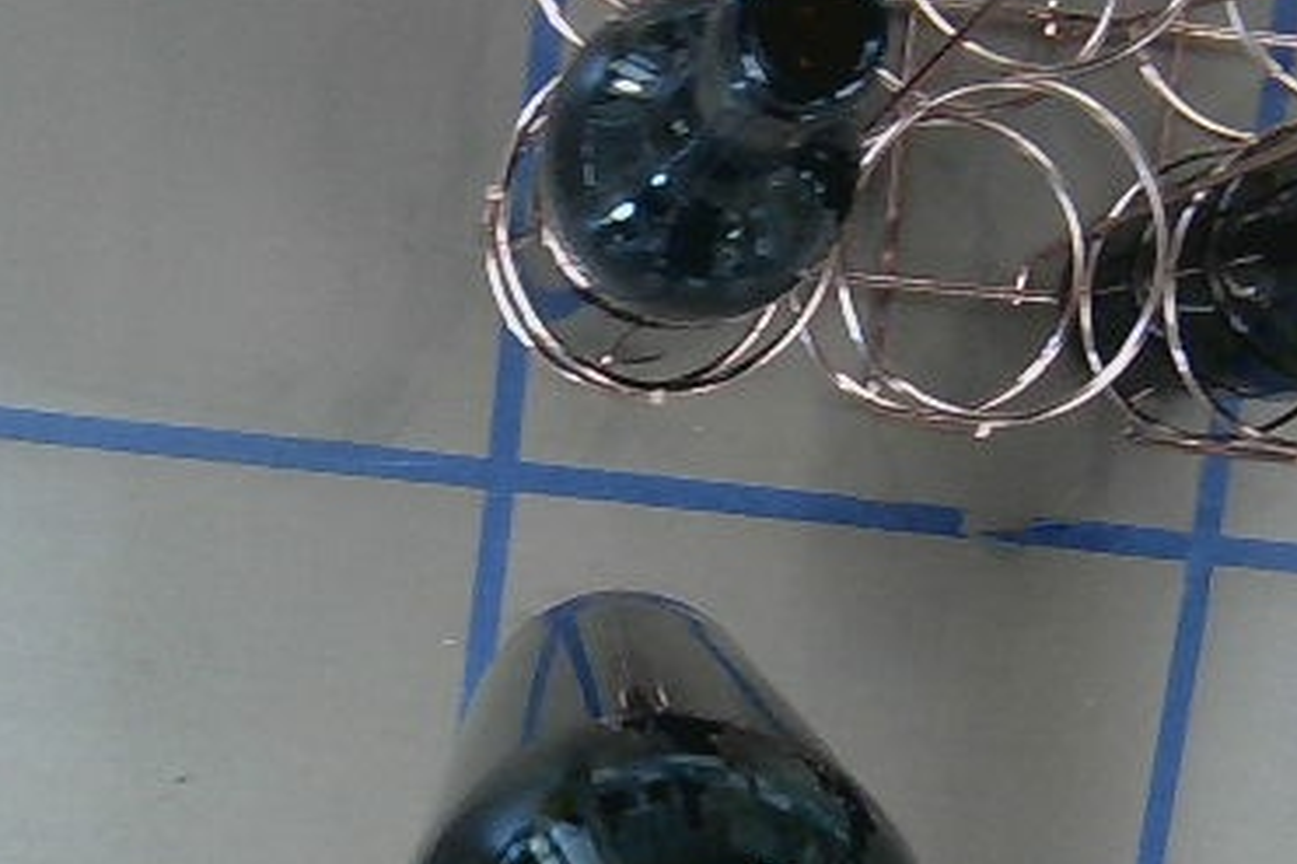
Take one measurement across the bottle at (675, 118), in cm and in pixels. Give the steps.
Physical span ≈ 6.7 cm
Edges: (558, 90), (857, 162)
Span in pixels = √((857 − 558)² + (162 − 90)²) = 308 px
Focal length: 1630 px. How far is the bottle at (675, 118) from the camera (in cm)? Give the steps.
Depth = focal length × physical span / span in pixels = 1630 × 6.7 / 308 = 35.5 cm
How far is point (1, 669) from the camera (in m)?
0.523
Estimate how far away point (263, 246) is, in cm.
51.0
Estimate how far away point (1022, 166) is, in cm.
52.7
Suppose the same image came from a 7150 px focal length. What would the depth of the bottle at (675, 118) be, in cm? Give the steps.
Depth = focal length × physical span / span in pixels = 7150 × 6.7 / 308 = 155.5 cm
